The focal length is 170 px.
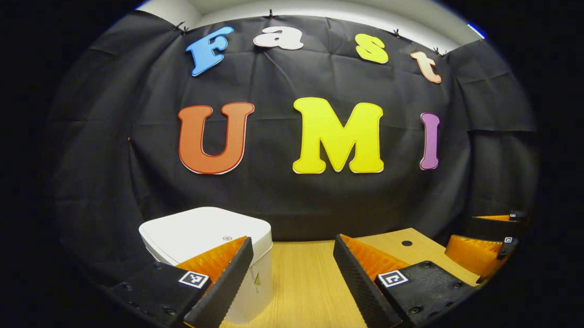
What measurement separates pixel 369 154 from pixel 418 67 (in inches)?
27.35

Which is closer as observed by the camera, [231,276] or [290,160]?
[231,276]

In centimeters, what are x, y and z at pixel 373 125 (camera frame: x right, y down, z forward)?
(31.8, -17.2, 58.8)

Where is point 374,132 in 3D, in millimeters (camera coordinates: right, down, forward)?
(321, -141, 589)

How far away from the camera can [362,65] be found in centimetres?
58.1

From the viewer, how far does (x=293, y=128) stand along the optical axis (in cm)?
56.5

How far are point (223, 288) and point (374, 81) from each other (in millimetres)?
822

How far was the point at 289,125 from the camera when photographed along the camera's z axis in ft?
1.85

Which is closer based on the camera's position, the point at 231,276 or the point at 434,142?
the point at 231,276

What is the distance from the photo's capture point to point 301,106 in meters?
0.56

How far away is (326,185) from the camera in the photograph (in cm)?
58.6

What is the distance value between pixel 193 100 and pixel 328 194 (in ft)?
2.12

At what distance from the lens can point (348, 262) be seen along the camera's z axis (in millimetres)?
97

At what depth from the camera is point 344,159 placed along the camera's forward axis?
58.6cm

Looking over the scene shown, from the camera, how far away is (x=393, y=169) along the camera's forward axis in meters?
0.59

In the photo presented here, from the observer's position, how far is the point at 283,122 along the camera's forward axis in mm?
560

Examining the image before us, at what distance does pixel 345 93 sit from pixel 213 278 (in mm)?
686

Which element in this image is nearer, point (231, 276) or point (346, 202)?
point (231, 276)

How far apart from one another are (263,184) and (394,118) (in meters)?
0.61

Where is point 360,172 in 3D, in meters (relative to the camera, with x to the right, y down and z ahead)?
(0.257, 0.036, 0.594)

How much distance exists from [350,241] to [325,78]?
0.64m
